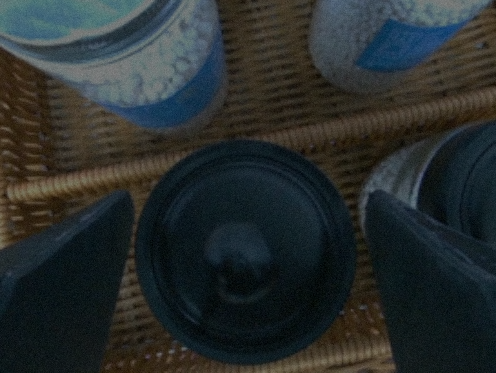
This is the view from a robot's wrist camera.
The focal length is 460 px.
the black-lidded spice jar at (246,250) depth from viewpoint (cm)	12.3
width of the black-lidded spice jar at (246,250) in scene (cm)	6.0
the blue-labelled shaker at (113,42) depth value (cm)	10.1
